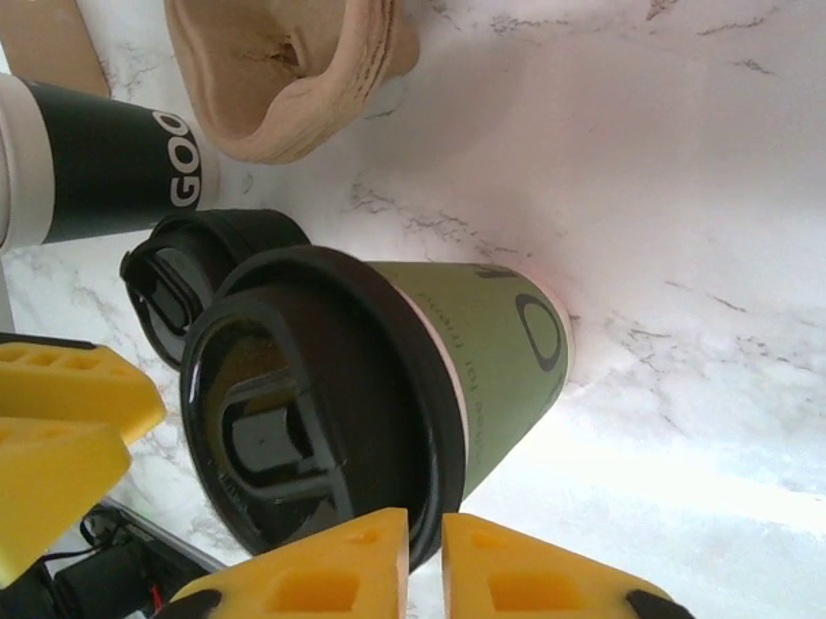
Query: With columns numbered from the left edge, is the column shift that would bring the cup to the centre negative or positive? Format: JSON
Result: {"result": "positive"}
Query: Which way could the black lid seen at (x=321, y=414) slide in the image and risk hitting the cup, left or right? Format: JSON
Result: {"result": "left"}
Query: If each object's y is its pixel distance from the top edge of the image, which is nearer zero, the cup or the black lid? Format: JSON
Result: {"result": "the cup"}
Query: Sorting items by how far they are from the camera, closest first, does the cup come after the black lid? Format: JSON
Result: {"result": "yes"}
Query: To focus on the black lid instead of the cup, should a photographer set the lens farther or nearer? Format: JSON
Result: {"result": "nearer"}
